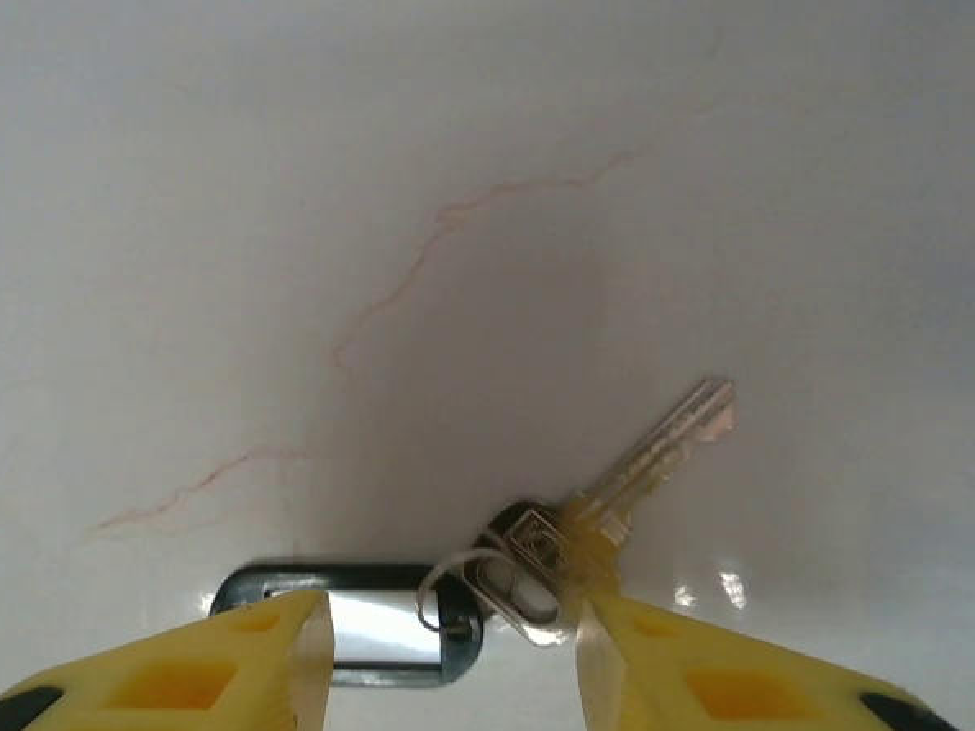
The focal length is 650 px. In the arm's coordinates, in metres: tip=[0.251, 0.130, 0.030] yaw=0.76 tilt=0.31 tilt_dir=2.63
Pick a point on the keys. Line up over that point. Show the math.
Keys: pixel (492, 581)
Where the gripper would land: (464, 581)
Offset right in the picture ≈ 0.004 m
Offset up in the picture ≈ 0.000 m
Picture right, in the arm's axes = (cos(yaw), sin(yaw)) = (cos(0.76), sin(0.76)) = (0.725, 0.689)
Picture up, in the arm's axes = (-sin(yaw), cos(yaw)) = (-0.689, 0.725)
Move = offset right · picture right + offset up · picture up = 0.004 · (0.725, 0.689) + 0.000 · (-0.689, 0.725) = (0.003, 0.003) m
Goal = tip + move = (0.251, 0.130) + (0.003, 0.003) = (0.254, 0.133) m
Length of the move = √(0.003² + 0.003²) = 0.004 m
Lined up to begin with (within 0.02 m)? 0.004 < 0.02, so yes
